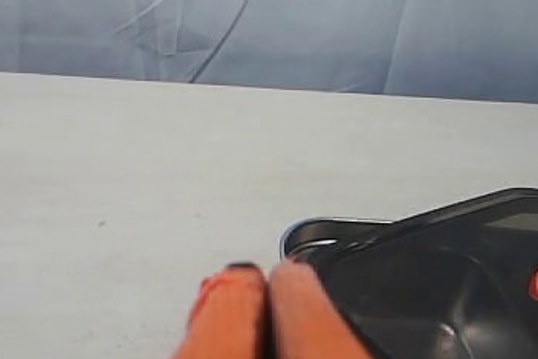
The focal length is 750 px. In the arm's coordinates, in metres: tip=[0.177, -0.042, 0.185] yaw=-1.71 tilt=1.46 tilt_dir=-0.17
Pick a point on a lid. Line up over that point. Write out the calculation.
Lid: pixel (520, 353)
Where the gripper would land: below the picture
Offset right in the picture ≈ 0.177 m
Offset up in the picture ≈ 0.206 m
Picture right, in the arm's axes = (cos(yaw), sin(yaw)) = (cos(-1.71), sin(-1.71)) = (-0.139, -0.990)
Picture up, in the arm's axes = (-sin(yaw), cos(yaw)) = (0.990, -0.139)
Move = offset right × picture right + offset up × picture up = 0.177 × (-0.139, -0.990) + 0.206 × (0.990, -0.139) = (0.179, -0.204) m
Target = tip + move = (0.177, -0.042) + (0.179, -0.204) = (0.356, -0.246) m
Length of the move = √(0.179² + (-0.204)²) = 0.271 m
Already lined up (within 0.02 m)? 0.271 ≥ 0.02, so no
